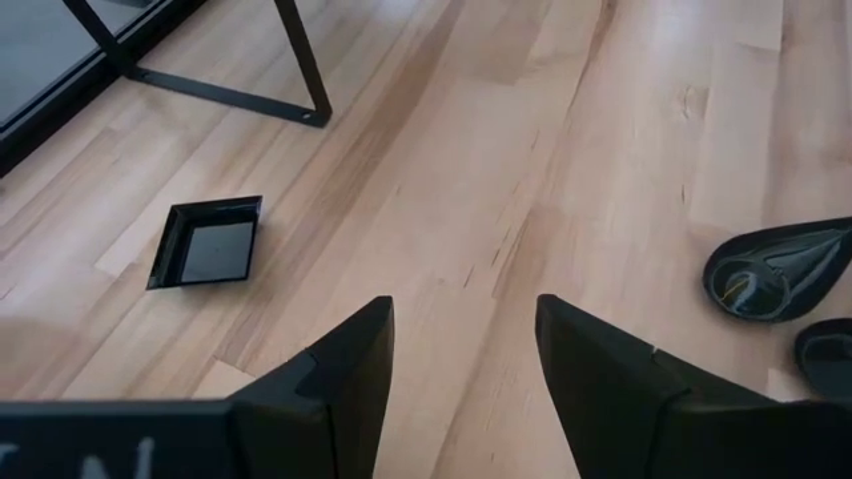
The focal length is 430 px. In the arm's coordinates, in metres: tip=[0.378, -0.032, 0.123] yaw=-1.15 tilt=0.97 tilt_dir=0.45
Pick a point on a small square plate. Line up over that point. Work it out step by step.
Small square plate: at (205, 246)
Going straight down, the gripper lands at: (461, 431)
Error right in the picture ≈ -0.161 m
Error up in the picture ≈ 0.112 m
Picture right, in the arm's axes = (cos(yaw), sin(yaw)) = (cos(-1.15), sin(-1.15)) = (0.408, -0.913)
Picture up, in the arm's axes = (-sin(yaw), cos(yaw)) = (0.913, 0.408)
Move = error right × picture right + error up × picture up = -0.161 × (0.408, -0.913) + 0.112 × (0.913, 0.408) = (0.037, 0.193) m
New position = tip + move = (0.378, -0.032) + (0.037, 0.193) = (0.415, 0.161) m
Length of the move = √(0.037² + 0.193²) = 0.197 m
Lined up before moving (within 0.02 m)? 0.197 ≥ 0.02, so no
